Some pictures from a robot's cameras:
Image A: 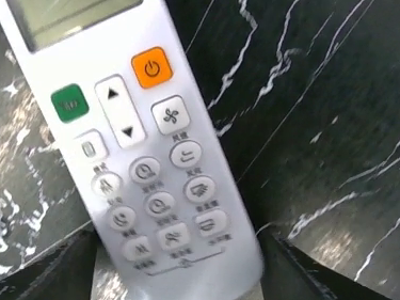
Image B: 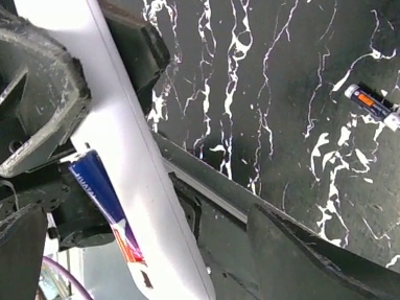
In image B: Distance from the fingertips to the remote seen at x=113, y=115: 40 millimetres.
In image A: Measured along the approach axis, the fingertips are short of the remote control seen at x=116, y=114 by 14 millimetres.
